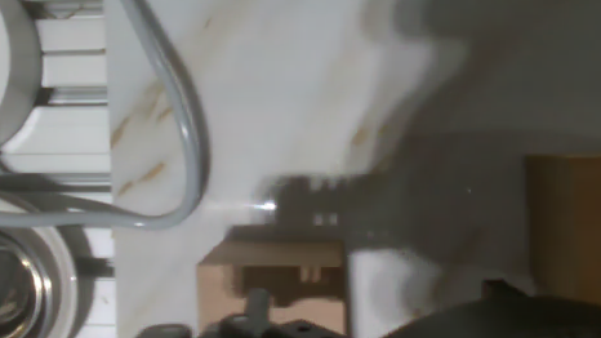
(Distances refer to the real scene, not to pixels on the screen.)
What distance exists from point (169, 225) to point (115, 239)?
1.29 inches

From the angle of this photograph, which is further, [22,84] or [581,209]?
[22,84]

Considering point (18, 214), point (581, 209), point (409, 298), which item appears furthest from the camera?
point (409, 298)

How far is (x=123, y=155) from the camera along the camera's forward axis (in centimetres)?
29.6

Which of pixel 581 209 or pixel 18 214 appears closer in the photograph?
pixel 581 209

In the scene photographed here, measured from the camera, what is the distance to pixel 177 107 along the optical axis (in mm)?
268

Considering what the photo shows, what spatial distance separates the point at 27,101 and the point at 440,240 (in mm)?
218

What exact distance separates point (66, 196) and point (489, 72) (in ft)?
0.726

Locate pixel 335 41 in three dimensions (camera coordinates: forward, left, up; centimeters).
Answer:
(28.5, -1.7, 6.2)

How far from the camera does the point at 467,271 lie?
0.939 feet

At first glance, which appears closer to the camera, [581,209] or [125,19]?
[581,209]

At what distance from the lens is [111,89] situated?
0.295 m

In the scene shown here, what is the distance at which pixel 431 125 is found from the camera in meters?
0.284

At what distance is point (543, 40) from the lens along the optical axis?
0.279 meters

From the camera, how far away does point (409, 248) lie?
0.288 meters

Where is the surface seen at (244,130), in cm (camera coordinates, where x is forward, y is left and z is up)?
(29.1, 2.8, 1.9)

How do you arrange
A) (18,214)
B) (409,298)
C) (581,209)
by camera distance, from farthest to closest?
(409,298)
(18,214)
(581,209)

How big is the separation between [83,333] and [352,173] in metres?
0.165

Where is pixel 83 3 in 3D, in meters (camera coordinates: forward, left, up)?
(0.296, 0.112, 0.086)

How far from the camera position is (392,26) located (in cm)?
28.3

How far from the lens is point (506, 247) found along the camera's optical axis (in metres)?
0.284

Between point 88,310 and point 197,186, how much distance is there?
9.4 centimetres

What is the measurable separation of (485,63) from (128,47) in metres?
0.176
